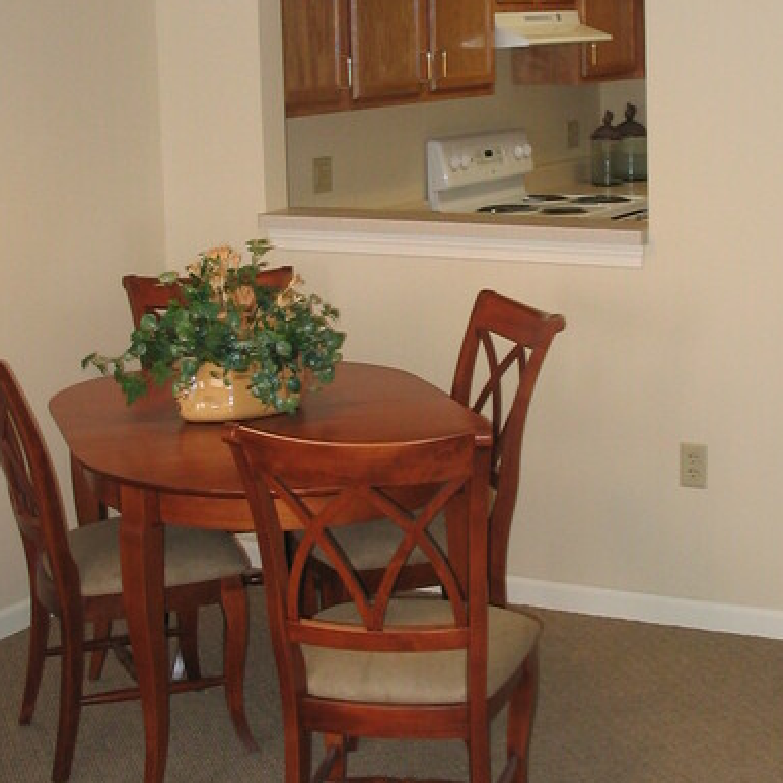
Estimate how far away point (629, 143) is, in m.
7.75
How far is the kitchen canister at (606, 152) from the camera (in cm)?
770.7
